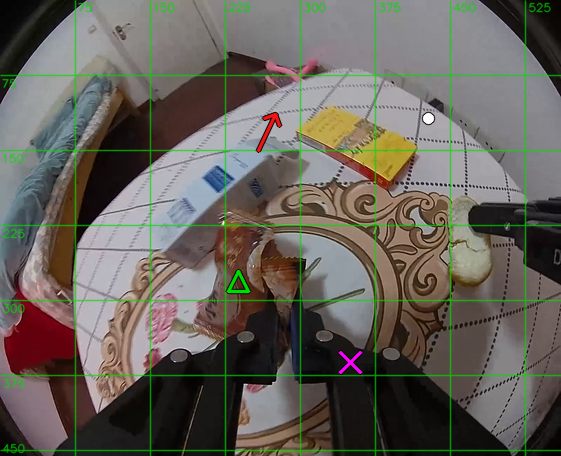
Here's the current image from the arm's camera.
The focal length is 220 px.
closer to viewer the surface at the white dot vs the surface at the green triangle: The surface at the green triangle.
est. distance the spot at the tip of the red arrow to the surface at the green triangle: 207 mm.
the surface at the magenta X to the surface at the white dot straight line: 266 mm.
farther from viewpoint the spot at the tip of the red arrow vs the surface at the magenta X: The spot at the tip of the red arrow.
